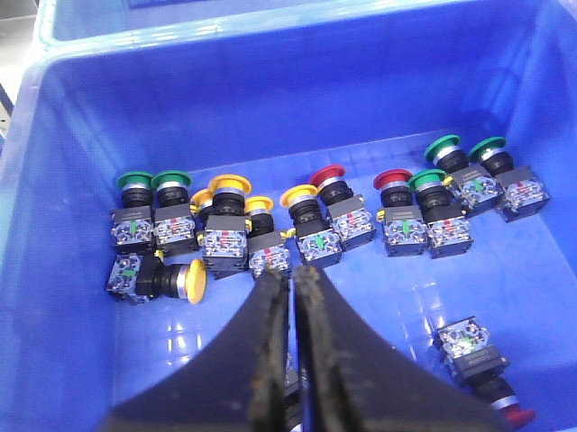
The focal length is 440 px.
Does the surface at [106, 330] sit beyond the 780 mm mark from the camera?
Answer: No.
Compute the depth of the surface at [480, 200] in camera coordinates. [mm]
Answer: Somewhere near 400 mm.
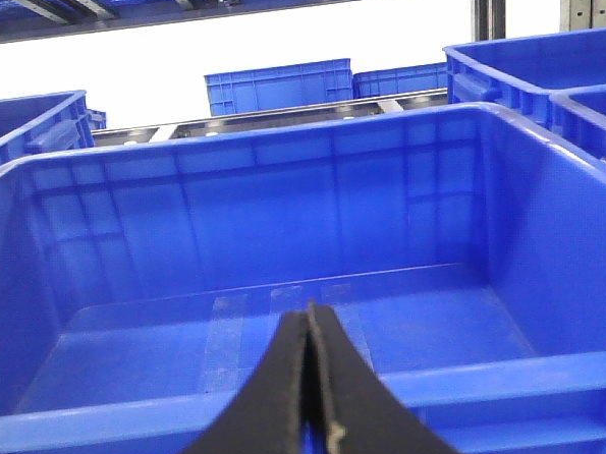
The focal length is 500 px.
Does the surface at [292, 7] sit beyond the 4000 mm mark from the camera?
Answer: No.
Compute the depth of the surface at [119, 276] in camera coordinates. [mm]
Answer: Somewhere near 484 mm.
